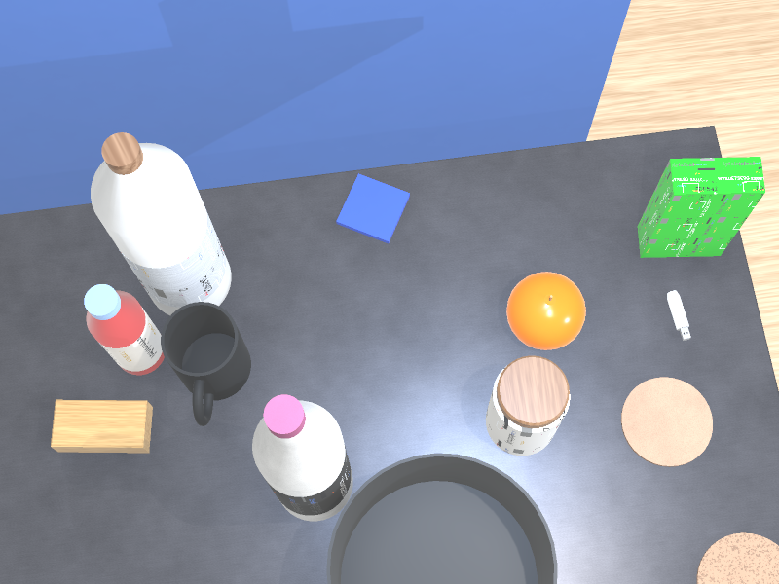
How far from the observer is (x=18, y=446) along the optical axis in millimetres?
1184

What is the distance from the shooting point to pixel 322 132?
1.86 m

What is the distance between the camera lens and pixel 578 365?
1201 millimetres

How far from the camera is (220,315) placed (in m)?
1.15

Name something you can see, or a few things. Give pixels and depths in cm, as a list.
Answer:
- box [700,205]: 110.6 cm
- bottle [303,457]: 94.7 cm

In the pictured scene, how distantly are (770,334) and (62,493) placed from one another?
1457mm

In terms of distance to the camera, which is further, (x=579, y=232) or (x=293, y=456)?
(x=579, y=232)

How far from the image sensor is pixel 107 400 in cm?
116.7

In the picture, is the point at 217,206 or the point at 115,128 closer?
the point at 217,206

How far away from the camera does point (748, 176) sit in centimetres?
108.2

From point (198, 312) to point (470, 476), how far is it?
305 mm

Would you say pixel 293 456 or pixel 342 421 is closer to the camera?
pixel 293 456

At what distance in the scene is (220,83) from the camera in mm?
1672

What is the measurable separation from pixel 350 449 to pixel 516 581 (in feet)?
0.68

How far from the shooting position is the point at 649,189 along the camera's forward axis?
126.2 centimetres

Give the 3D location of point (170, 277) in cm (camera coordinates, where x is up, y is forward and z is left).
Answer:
(1.3, 110.4, 20.4)

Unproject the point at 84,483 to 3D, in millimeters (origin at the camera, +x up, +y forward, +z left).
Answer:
(-189, 1171, 301)

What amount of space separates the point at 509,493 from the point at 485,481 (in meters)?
0.03
